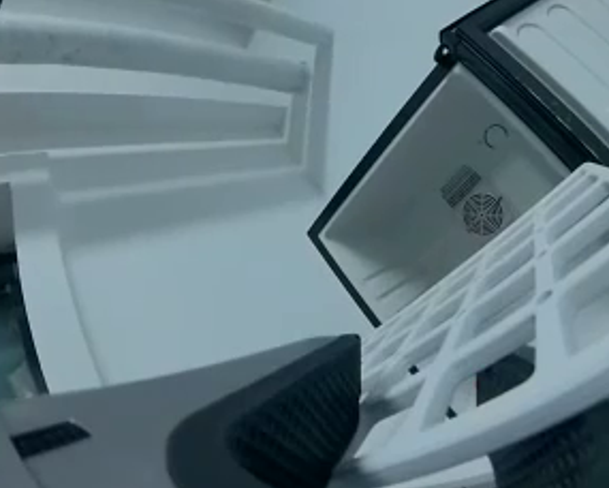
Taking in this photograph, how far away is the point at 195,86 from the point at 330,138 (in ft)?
1.872

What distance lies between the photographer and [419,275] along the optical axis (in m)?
0.614

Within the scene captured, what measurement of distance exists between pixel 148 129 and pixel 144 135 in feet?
0.090

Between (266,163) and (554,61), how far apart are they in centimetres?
116.9

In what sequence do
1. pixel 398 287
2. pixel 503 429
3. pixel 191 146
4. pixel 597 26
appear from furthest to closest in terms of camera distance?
pixel 191 146 > pixel 398 287 > pixel 597 26 > pixel 503 429

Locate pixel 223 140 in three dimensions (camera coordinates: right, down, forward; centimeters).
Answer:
(-35.4, -41.8, 135.3)

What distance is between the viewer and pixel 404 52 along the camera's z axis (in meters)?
0.864

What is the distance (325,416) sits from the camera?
90mm

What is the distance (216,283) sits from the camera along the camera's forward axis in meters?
0.972

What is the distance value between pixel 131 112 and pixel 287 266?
727 mm

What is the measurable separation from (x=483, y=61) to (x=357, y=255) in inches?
15.69

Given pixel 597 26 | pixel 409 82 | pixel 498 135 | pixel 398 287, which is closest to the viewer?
pixel 597 26

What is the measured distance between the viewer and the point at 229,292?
3.191 feet

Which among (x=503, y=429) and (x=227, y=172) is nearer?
(x=503, y=429)

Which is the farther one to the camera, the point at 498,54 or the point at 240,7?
the point at 240,7

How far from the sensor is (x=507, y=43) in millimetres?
258

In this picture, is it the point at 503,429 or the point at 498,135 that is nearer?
the point at 503,429

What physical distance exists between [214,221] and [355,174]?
69.3cm

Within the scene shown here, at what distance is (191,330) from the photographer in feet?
2.846

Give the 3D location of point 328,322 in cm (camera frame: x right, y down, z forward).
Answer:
(6.6, 24.3, 102.5)

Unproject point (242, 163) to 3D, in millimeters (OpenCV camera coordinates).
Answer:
(-248, -302, 1272)

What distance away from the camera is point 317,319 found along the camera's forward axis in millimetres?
1016

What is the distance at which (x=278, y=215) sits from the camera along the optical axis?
1.200m
